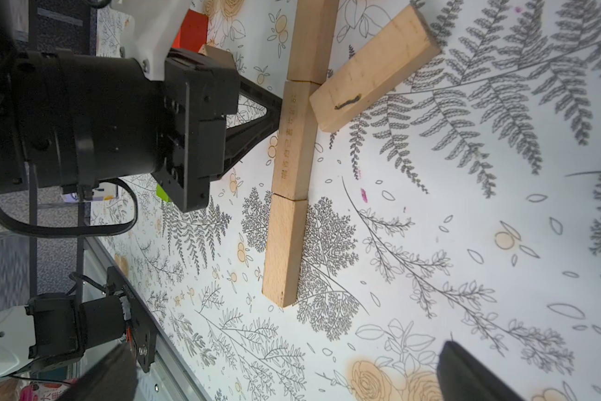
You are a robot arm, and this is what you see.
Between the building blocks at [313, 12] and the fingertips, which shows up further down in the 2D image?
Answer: In the 2D image, the fingertips appear further down.
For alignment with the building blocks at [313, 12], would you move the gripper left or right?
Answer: I'm going with right.
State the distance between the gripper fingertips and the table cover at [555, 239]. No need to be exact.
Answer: 12 centimeters from the fingertips.
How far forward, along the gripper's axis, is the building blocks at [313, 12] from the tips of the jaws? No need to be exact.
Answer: Approx. 16 centimeters.
